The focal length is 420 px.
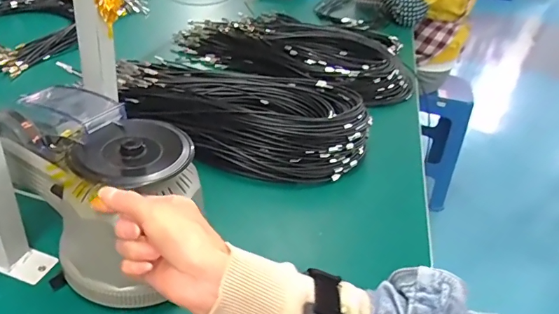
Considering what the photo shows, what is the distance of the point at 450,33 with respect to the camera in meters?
1.542

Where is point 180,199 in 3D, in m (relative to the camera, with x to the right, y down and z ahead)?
(-0.082, 0.035, 0.342)

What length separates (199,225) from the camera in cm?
31.0

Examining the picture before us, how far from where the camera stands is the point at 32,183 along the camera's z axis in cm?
44.9

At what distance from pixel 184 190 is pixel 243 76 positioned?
1.537 ft

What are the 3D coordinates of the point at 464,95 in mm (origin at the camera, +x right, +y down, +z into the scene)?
(720, -239, 1747)

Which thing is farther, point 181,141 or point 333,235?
point 333,235

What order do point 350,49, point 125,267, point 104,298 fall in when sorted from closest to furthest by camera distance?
point 125,267, point 104,298, point 350,49

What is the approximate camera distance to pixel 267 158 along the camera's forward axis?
0.622 metres

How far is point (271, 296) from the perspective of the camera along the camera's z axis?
0.294 m

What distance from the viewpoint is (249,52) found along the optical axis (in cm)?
96.8

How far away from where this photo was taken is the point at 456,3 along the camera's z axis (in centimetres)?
156.3

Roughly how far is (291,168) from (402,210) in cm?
77.9

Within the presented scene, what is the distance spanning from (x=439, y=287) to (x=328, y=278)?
80 millimetres

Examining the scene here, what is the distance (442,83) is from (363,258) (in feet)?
2.385

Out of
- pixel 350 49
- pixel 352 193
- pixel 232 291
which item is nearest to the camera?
pixel 232 291

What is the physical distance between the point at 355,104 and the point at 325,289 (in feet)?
1.521

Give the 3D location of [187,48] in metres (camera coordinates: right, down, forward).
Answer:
(-0.226, -0.264, 1.021)

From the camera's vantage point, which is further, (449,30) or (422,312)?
(449,30)

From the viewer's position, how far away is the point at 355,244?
143.8 centimetres

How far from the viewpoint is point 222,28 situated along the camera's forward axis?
115.2cm

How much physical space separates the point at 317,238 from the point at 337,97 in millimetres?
741

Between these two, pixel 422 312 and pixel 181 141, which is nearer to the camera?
pixel 422 312
